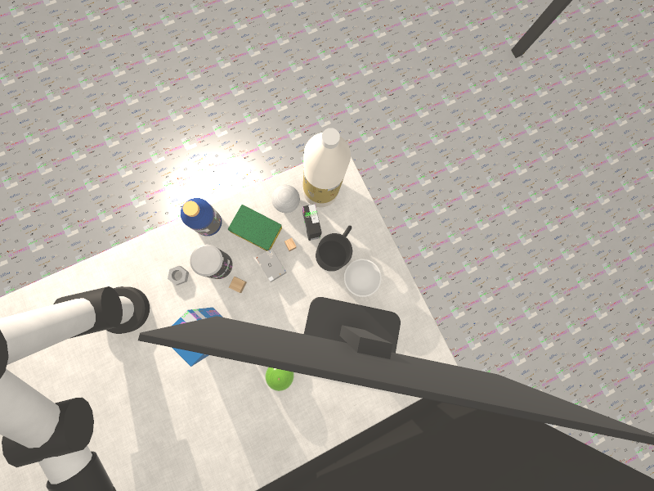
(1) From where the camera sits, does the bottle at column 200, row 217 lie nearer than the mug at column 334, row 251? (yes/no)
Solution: yes
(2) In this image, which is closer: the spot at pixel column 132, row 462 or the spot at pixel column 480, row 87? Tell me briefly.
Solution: The spot at pixel column 132, row 462 is closer to the camera.
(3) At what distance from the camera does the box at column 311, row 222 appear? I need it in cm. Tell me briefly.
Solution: Somewhere near 82.7cm.
